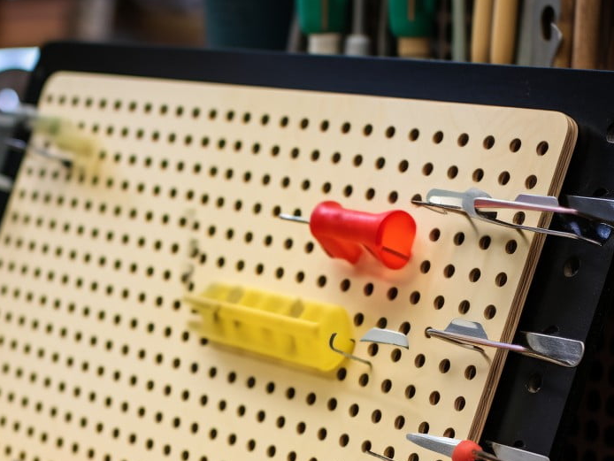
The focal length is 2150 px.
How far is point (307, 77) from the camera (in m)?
1.28
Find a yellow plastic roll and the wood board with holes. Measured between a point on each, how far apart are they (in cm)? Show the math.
Yellow plastic roll: at (275, 326), depth ≈ 122.6 cm
Wood board with holes: at (219, 409), depth ≈ 128.1 cm
Difference across the image ≈ 5.6 cm
Depth difference = 128.1 - 122.6 = 5.5 cm
Straight-line distance = √(difference across the image² + depth difference²) = √(5.6² + 5.5²) = 7.8 cm
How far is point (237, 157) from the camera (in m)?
1.32
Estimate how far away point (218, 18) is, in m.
1.51
